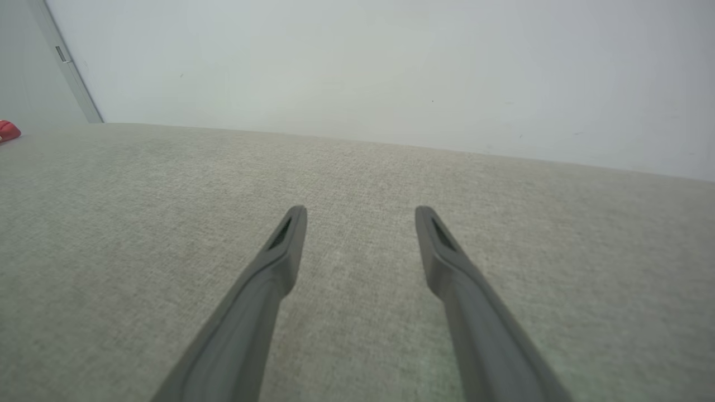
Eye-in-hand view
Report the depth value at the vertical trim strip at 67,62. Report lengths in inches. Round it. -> 24 inches or so.
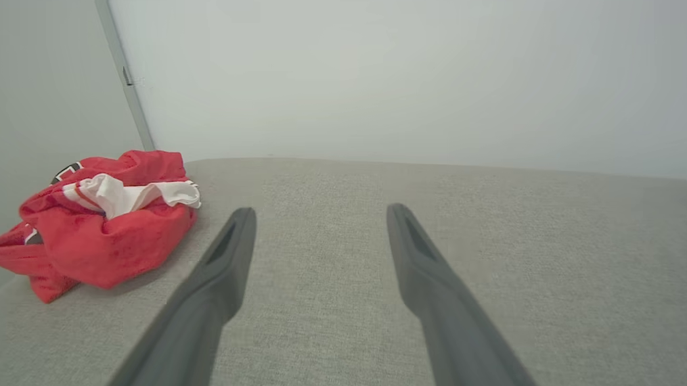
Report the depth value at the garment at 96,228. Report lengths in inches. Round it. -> 10 inches or so.
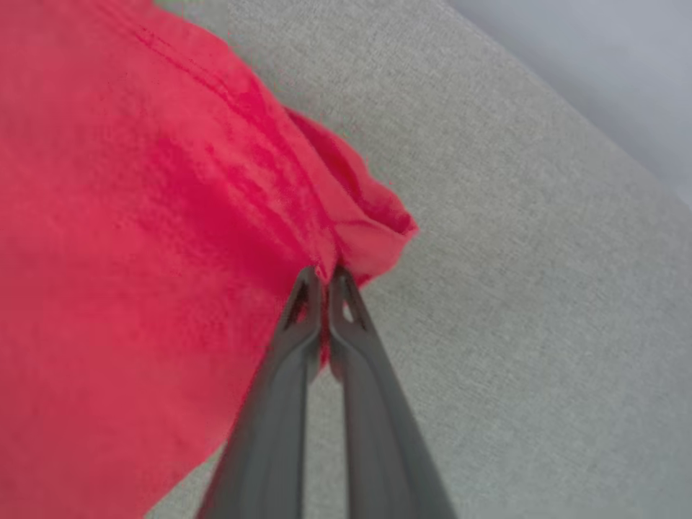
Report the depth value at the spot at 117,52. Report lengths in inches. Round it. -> 6 inches or so.
